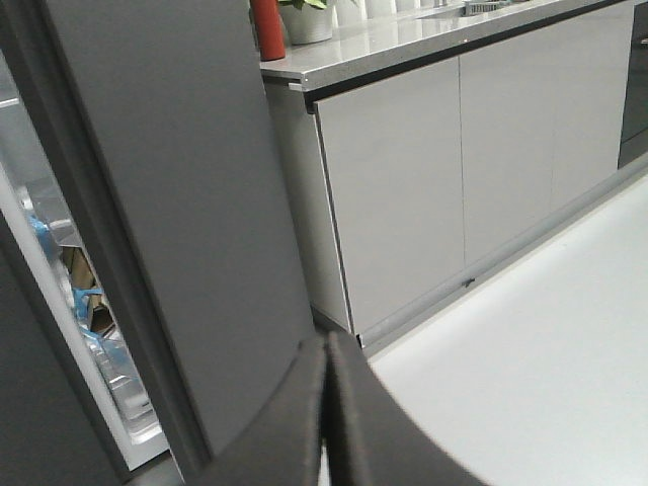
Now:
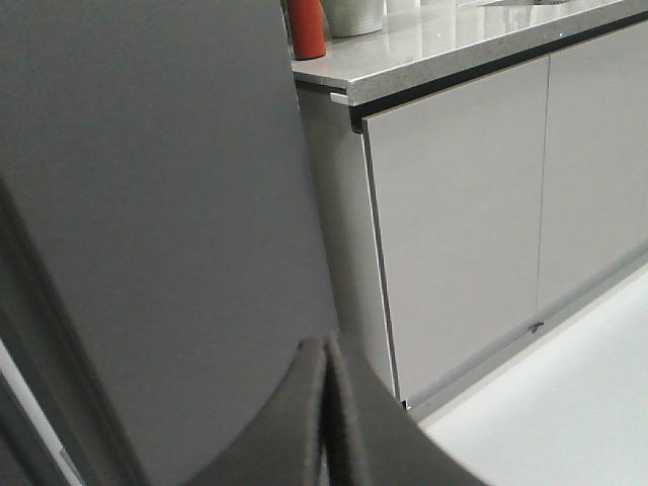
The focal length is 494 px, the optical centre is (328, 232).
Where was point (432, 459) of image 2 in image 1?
on the gripper
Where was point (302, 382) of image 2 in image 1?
on the gripper
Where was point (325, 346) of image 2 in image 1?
on the gripper
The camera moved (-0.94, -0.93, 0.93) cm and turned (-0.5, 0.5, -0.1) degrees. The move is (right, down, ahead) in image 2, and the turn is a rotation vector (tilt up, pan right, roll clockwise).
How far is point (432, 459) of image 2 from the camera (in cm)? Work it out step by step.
In image 1: it moves with the camera, so can't triangulate
Estimated depth ≈ 6.8 cm
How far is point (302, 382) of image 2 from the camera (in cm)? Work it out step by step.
In image 1: it moves with the camera, so can't triangulate
Estimated depth ≈ 9.0 cm
